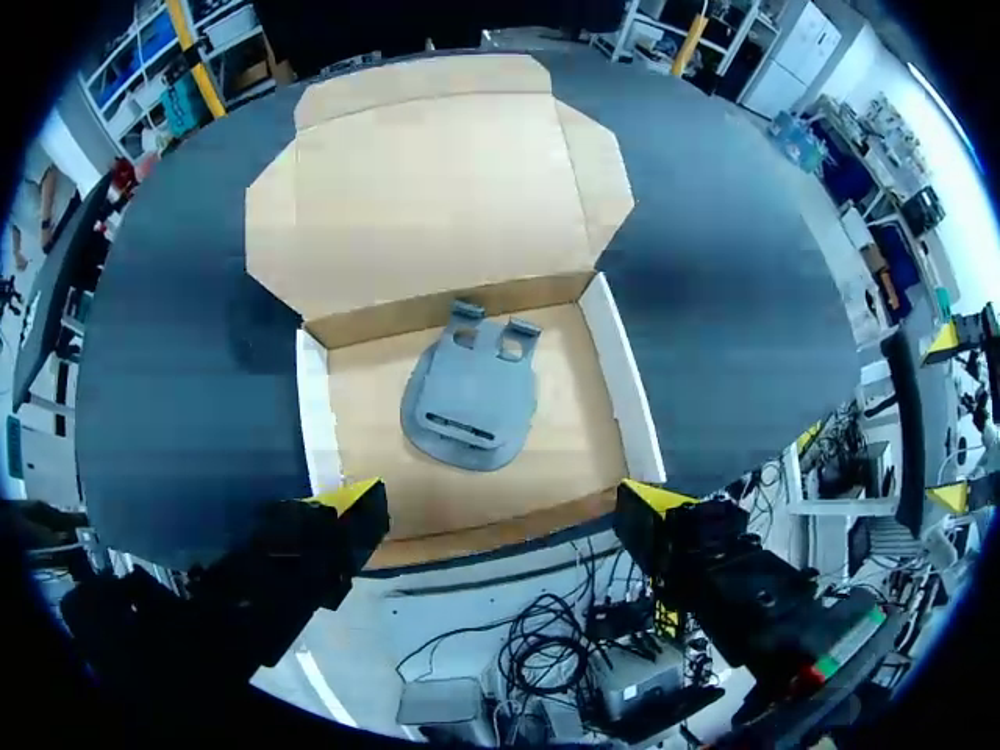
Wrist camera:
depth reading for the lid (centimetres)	18.8
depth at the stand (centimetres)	19.0
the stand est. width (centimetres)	8.1
